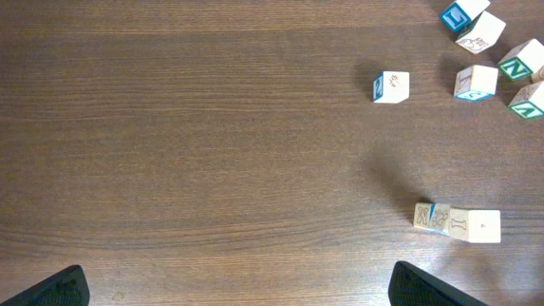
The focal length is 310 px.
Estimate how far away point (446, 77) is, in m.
0.391
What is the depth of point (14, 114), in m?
0.381
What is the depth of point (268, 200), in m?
0.381
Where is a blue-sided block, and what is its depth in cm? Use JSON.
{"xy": [456, 19], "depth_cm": 37.7}
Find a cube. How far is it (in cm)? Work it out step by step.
Location: (390, 82)
Endpoints: (391, 71), (391, 103)
Span in pixels = 103 - 71 = 32 px
True span ≈ 3.6 cm
Distance from the camera = focal length * true span / span in pixels = 310 * 3.6 / 32 = 34.9 cm
